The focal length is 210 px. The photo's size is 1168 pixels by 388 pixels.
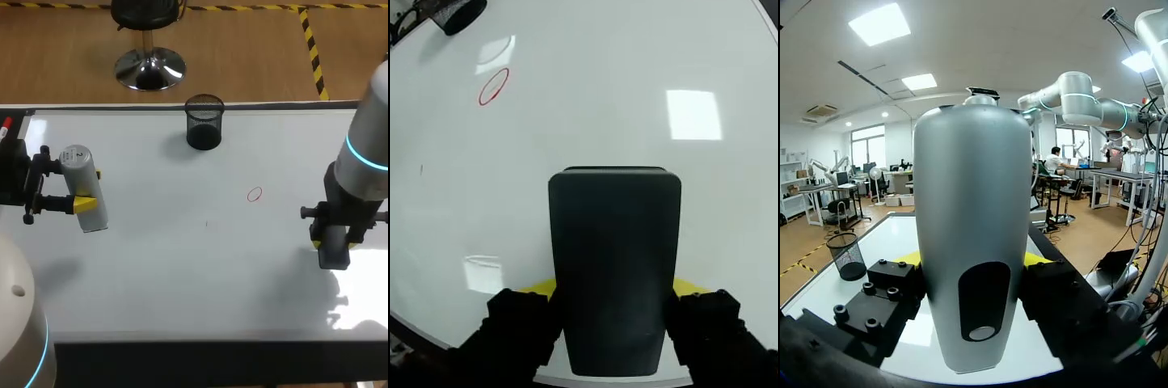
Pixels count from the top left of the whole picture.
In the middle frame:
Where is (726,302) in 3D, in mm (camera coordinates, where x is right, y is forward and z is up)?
(56, 64, -44)

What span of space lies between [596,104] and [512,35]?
14.8 cm

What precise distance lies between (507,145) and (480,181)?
42 millimetres

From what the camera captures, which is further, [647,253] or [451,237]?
[451,237]

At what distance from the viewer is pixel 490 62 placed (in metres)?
0.192

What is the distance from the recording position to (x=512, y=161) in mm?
178

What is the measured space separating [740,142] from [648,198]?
0.136 meters

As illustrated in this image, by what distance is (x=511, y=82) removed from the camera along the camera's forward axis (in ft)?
0.603

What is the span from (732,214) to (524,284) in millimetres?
187

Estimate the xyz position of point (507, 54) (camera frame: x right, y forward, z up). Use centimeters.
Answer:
(-8.8, 18.8, 15.1)

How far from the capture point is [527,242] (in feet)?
0.568

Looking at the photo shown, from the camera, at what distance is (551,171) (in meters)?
0.171

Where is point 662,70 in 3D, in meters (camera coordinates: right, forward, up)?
(0.066, 0.157, 0.110)

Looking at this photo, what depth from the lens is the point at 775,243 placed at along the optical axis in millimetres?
132

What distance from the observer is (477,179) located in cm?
18.5

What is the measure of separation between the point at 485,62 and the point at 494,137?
0.103 meters

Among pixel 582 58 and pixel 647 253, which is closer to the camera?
pixel 647 253

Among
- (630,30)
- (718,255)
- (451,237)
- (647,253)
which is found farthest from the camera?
(451,237)

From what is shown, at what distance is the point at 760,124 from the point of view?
0.454ft

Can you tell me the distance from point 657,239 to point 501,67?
0.728 feet

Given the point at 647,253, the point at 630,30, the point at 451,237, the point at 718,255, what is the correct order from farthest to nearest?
the point at 451,237 > the point at 630,30 > the point at 718,255 > the point at 647,253

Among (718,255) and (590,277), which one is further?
(718,255)

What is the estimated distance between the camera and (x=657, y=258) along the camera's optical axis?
3.05 inches
